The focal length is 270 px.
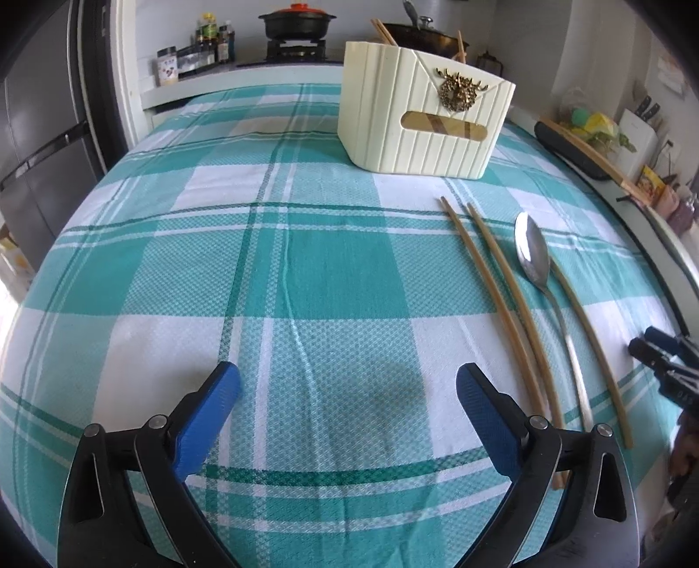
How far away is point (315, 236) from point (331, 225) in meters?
0.02

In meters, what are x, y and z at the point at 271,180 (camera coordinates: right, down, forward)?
(-0.066, -0.095, 0.217)

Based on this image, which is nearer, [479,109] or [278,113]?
[479,109]

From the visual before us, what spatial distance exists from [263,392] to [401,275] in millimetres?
104

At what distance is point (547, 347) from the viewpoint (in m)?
0.14

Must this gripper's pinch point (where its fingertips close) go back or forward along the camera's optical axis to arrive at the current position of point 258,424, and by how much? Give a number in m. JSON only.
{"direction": "back", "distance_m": 0.028}

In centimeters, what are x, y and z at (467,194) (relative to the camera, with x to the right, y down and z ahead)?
(12.1, -9.5, 24.0)

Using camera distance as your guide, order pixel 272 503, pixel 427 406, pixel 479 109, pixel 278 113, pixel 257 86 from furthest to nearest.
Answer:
1. pixel 257 86
2. pixel 278 113
3. pixel 479 109
4. pixel 427 406
5. pixel 272 503

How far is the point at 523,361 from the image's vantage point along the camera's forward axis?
12.8cm

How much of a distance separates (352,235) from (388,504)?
159mm

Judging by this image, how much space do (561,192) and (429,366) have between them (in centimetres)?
40.0

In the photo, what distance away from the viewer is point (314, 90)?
46.7 centimetres

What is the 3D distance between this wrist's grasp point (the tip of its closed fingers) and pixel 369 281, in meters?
0.05

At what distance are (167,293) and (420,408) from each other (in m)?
0.15

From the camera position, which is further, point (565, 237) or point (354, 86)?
point (565, 237)

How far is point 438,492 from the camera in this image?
3.49 inches

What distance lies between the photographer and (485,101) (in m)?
0.18

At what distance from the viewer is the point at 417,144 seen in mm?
220

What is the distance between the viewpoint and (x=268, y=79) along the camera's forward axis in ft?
1.54

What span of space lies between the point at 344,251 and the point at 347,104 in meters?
0.18

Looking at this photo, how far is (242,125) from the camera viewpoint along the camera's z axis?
31.2 centimetres

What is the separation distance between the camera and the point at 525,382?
4.81 inches

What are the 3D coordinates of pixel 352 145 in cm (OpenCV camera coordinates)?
(0.6, -14.2, 23.9)

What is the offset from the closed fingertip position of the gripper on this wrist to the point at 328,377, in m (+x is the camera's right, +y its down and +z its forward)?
(-0.008, 0.006, -0.010)

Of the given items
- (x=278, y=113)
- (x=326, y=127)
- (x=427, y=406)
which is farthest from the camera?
(x=278, y=113)

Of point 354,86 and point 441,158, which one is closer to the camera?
point 354,86

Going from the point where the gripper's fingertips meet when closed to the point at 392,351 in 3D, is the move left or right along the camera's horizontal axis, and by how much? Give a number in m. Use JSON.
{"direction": "right", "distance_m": 0.023}
